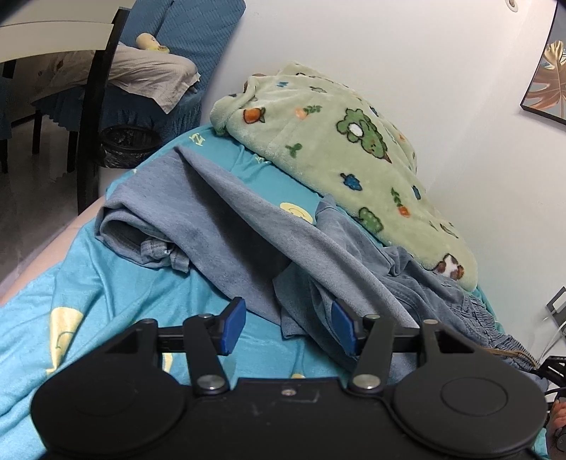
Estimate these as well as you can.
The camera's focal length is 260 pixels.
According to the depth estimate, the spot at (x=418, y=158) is 120.0 cm from the camera.
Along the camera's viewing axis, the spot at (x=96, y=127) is 54.0 cm out.
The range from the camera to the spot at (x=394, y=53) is 91.6 cm.
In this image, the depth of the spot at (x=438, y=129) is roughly 110.2 cm.
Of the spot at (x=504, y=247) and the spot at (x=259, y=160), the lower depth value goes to the spot at (x=259, y=160).
